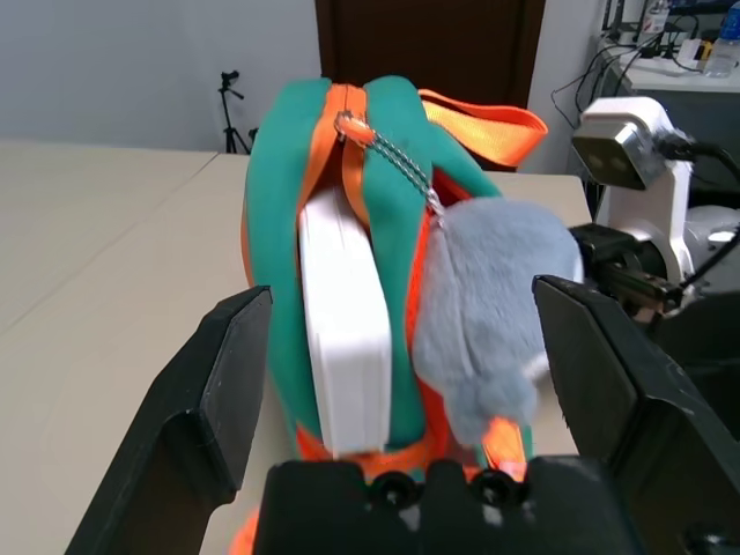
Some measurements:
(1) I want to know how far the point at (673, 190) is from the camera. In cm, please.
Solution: 25.3
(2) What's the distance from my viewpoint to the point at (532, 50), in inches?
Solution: 82.6
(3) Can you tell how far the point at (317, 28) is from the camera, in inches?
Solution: 85.7
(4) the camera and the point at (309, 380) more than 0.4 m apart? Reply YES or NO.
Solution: NO
